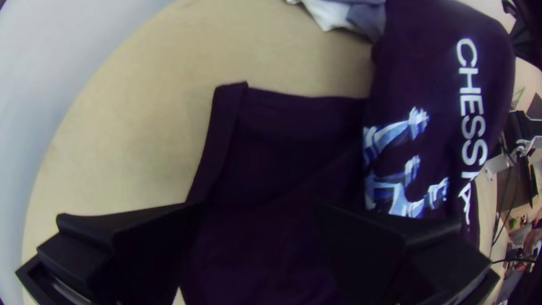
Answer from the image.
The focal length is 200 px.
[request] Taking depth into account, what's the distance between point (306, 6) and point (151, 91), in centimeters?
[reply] 23.6 centimeters.
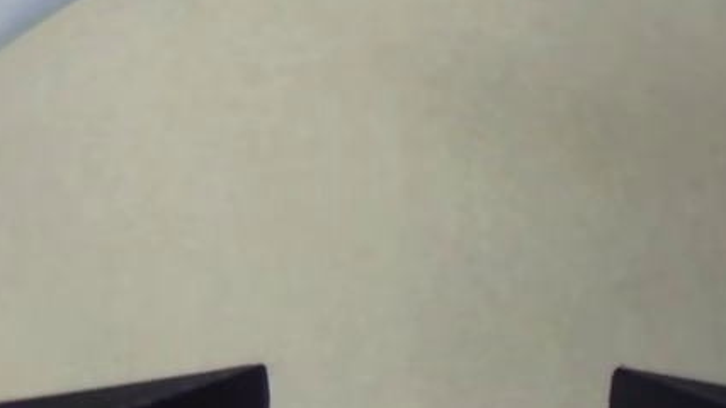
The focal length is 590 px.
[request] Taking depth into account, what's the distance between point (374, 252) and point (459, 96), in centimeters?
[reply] 9.1 centimeters.
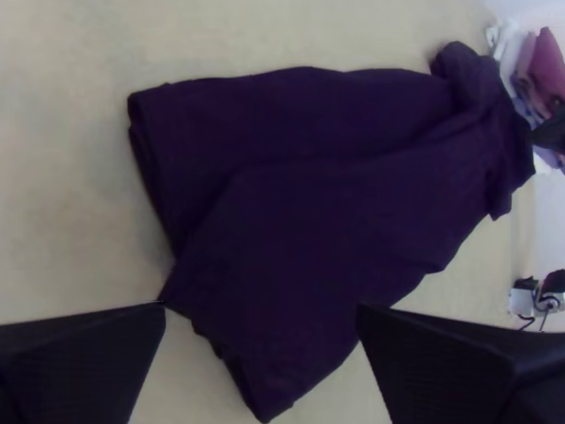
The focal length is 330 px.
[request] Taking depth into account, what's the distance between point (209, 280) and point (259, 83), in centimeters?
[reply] 12.8 centimeters.
